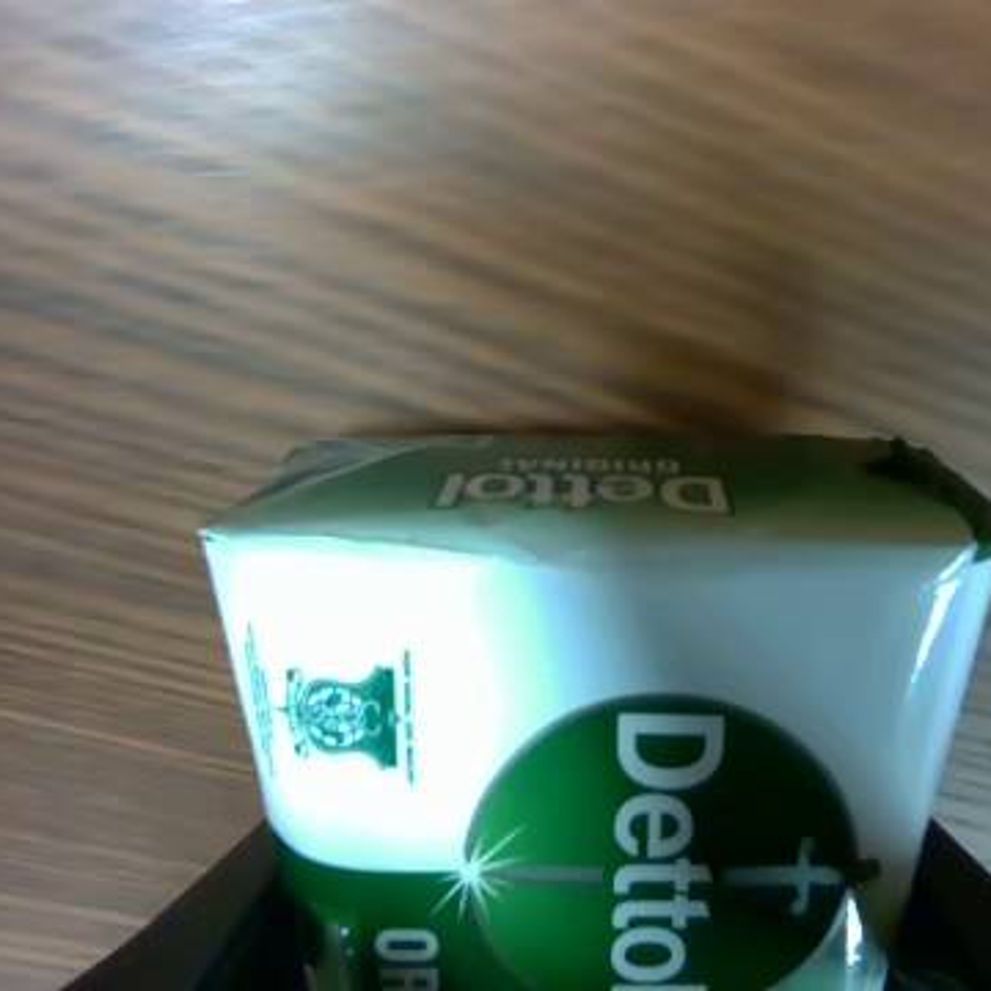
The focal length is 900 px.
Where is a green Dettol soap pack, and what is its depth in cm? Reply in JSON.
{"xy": [606, 648], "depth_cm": 6.0}
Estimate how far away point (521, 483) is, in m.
0.068
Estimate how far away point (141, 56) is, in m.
0.080
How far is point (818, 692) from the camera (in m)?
0.062
